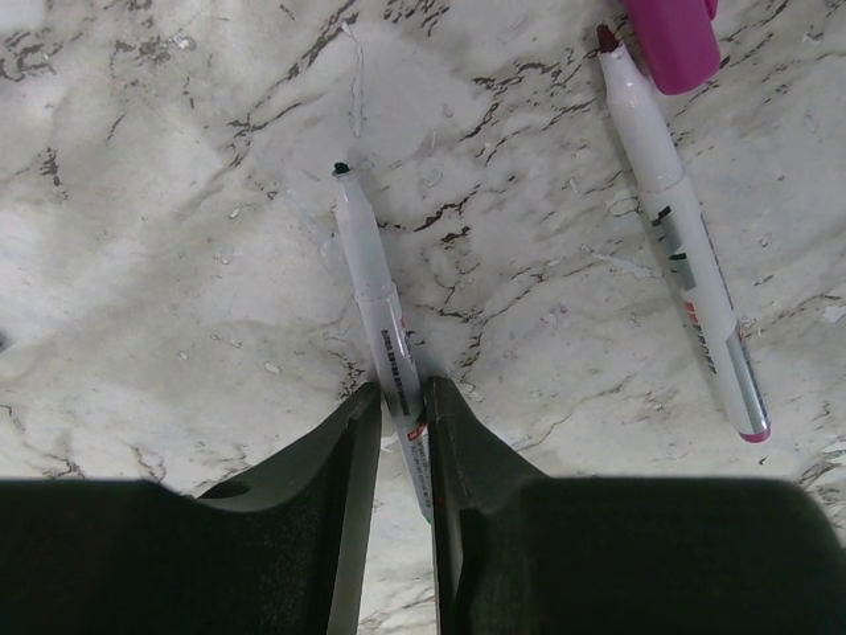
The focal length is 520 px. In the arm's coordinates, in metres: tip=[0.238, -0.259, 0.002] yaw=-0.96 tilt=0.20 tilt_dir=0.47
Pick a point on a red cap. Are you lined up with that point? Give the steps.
Red cap: at (674, 32)
Going straight down, the gripper lands at: (402, 388)
Offset right in the picture ≈ 0.048 m
Offset up in the picture ≈ 0.092 m
Picture right, in the arm's axes = (cos(yaw), sin(yaw)) = (cos(-0.96), sin(-0.96)) = (0.574, -0.819)
Picture up, in the arm's axes = (-sin(yaw), cos(yaw)) = (0.819, 0.574)
Move = offset right × picture right + offset up × picture up = 0.048 × (0.574, -0.819) + 0.092 × (0.819, 0.574) = (0.103, 0.013) m
New position = tip + move = (0.238, -0.259) + (0.103, 0.013) = (0.341, -0.246) m
Length of the move = √(0.103² + 0.013²) = 0.104 m
Lined up (within 0.02 m)? 0.104 ≥ 0.02, so no
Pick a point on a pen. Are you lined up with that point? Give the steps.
Pen: at (668, 197)
Going straight down, the gripper lands at: (402, 388)
Offset right in the picture ≈ 0.057 m
Offset up in the picture ≈ 0.061 m
Picture right, in the arm's axes = (cos(yaw), sin(yaw)) = (cos(-0.96), sin(-0.96)) = (0.574, -0.819)
Picture up, in the arm's axes = (-sin(yaw), cos(yaw)) = (0.819, 0.574)
Move = offset right × picture right + offset up × picture up = 0.057 × (0.574, -0.819) + 0.061 × (0.819, 0.574) = (0.083, -0.012) m
New position = tip + move = (0.238, -0.259) + (0.083, -0.012) = (0.321, -0.271) m
Length of the move = √(0.083² + (-0.012)²) = 0.084 m
Lined up (within 0.02 m)? 0.084 ≥ 0.02, so no
